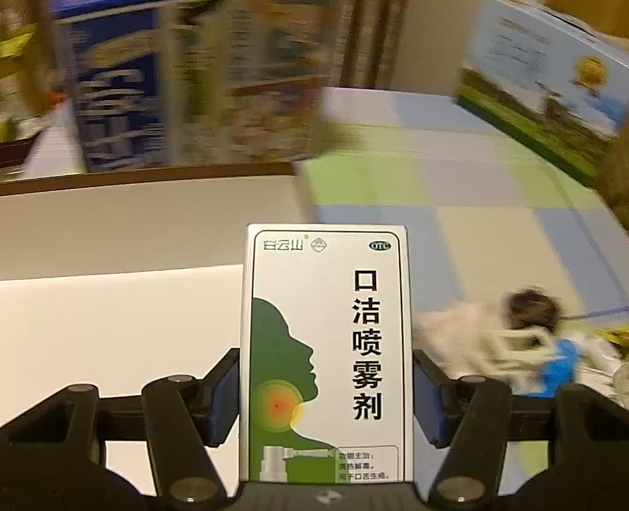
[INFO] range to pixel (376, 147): 60 cm
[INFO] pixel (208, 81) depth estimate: 41 cm
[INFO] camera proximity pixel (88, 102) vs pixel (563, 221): pixel (88, 102)
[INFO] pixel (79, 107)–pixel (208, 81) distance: 13 cm
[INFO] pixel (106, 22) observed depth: 31 cm
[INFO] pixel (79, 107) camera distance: 36 cm
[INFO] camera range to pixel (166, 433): 8 cm
